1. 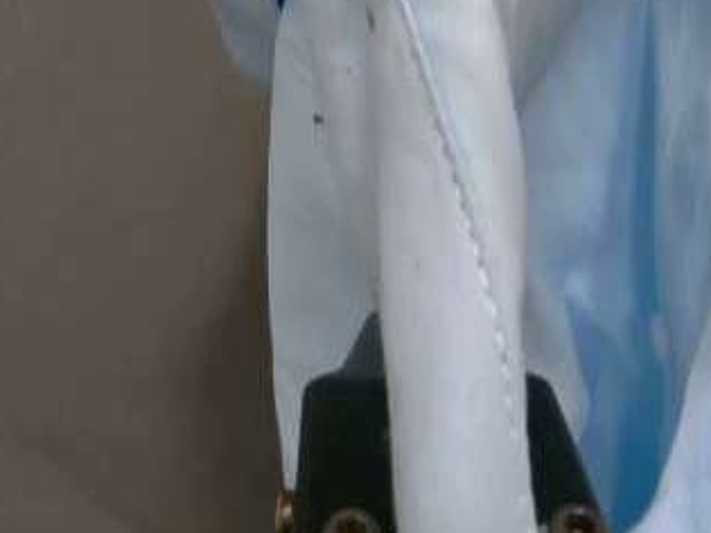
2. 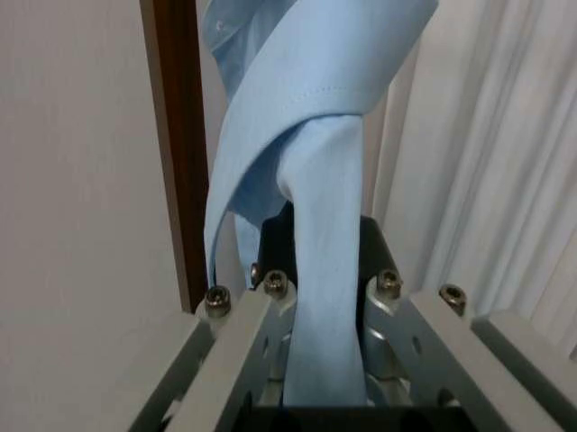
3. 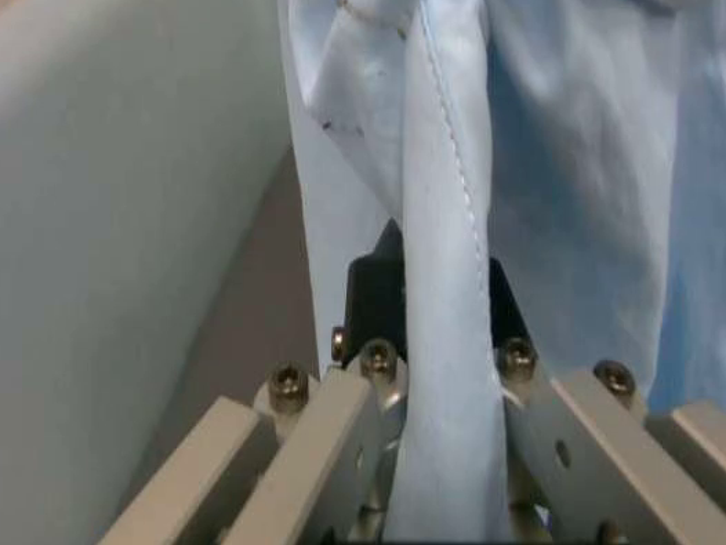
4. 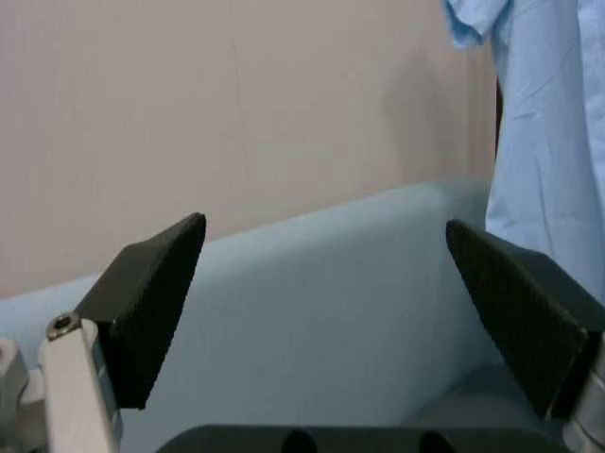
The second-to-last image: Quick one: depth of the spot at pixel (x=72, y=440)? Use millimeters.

~545 millimeters.

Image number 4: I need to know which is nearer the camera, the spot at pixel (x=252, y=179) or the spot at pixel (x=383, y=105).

The spot at pixel (x=252, y=179).

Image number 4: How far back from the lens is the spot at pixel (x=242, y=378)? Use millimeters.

~521 millimeters.

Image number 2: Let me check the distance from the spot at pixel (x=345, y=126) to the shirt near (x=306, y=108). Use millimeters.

~14 millimeters.

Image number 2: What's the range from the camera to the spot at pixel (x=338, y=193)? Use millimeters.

~96 millimeters.

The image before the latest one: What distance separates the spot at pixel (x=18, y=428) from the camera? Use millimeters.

~488 millimeters.

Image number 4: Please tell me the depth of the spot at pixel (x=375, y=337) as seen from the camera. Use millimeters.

~642 millimeters.

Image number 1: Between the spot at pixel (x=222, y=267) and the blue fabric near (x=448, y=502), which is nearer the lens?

The blue fabric near (x=448, y=502).

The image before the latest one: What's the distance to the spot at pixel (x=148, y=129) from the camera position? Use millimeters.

~616 millimeters.

